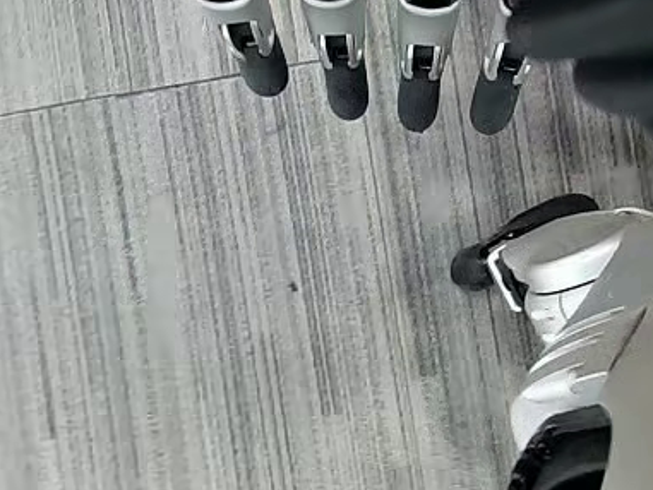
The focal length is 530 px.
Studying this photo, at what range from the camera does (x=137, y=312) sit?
2.292 ft

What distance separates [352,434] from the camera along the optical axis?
0.651 metres

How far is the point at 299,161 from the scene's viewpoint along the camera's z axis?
675 millimetres

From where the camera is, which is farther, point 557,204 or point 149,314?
point 149,314

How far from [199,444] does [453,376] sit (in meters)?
0.323

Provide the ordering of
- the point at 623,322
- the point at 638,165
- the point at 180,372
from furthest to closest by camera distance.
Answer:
the point at 180,372
the point at 638,165
the point at 623,322

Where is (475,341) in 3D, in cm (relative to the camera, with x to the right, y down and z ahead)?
(17.9, 11.6, 62.9)

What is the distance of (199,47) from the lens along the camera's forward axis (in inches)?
27.97

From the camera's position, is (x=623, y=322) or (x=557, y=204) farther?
(x=557, y=204)

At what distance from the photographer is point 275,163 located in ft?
2.234

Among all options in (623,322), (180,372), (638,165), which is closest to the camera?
(623,322)

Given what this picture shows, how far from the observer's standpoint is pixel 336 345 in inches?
25.87

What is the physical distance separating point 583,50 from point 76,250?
2.420ft

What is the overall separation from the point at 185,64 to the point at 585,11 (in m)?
0.712

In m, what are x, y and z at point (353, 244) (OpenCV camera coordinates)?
(0.034, -0.001, 0.659)

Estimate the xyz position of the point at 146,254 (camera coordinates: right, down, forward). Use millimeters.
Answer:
(-224, 12, 703)

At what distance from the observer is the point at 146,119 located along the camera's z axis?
715 millimetres

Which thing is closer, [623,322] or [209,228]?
[623,322]

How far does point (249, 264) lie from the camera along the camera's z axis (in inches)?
26.81

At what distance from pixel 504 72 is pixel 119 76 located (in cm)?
68.2

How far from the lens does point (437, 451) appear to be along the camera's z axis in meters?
0.633

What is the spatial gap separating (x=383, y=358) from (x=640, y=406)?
52.8 cm

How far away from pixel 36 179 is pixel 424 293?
51.7cm
